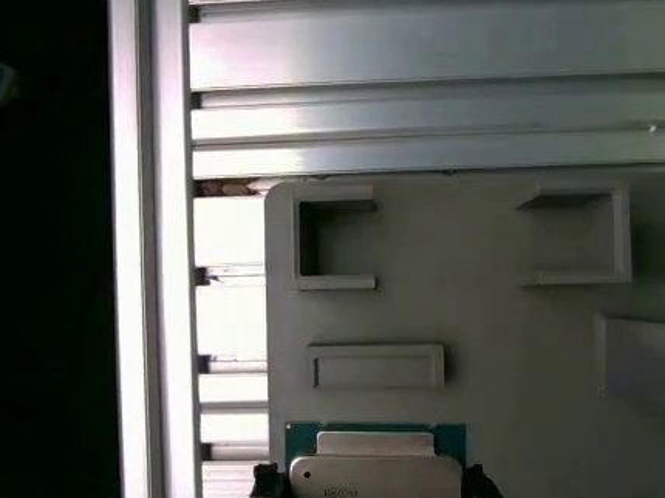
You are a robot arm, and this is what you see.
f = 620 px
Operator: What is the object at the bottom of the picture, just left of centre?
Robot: It looks like a computer processor chip with a silver metal lid on a green board.
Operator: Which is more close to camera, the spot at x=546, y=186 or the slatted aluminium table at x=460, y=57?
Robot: the spot at x=546, y=186
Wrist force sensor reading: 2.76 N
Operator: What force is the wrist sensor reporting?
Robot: The wrist sensor is reporting 2.76 N.
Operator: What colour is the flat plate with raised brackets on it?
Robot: The plate is grey.
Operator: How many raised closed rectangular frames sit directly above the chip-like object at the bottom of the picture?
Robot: There is one raised rectangular frame there.
